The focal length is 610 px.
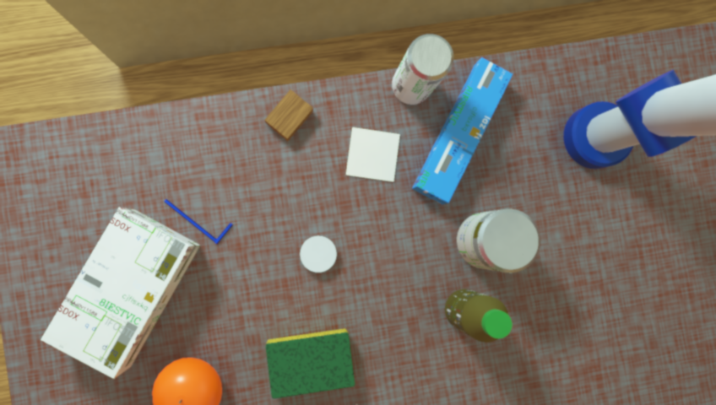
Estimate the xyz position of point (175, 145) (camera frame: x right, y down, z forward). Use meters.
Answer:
(-0.236, -0.073, 0.788)

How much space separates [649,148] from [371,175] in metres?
0.332

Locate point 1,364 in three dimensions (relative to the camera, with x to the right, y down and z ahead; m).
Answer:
(-0.875, 0.397, 1.499)

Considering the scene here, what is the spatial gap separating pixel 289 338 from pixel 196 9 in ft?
2.661

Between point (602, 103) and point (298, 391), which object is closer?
point (298, 391)

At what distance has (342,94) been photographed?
2.657 ft

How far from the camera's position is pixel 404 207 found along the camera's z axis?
0.808 m

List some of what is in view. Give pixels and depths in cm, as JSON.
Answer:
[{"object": "hex key", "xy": [197, 225], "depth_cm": 78.0}, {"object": "bottle", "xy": [478, 315], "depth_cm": 68.5}, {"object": "can", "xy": [422, 68], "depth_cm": 68.3}, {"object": "box", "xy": [462, 132], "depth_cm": 78.2}]

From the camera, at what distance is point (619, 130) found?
719 mm

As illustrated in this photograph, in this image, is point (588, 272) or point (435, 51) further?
point (588, 272)

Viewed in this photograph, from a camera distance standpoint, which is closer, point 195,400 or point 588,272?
point 195,400

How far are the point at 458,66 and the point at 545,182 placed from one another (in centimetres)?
19.6

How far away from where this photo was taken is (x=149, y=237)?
0.712 metres

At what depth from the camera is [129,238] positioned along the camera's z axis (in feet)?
2.329

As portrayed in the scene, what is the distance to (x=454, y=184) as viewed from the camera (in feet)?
2.548

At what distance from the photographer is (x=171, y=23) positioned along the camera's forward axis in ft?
4.364

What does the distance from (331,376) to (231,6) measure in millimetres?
863

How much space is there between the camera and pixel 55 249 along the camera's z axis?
2.520 ft
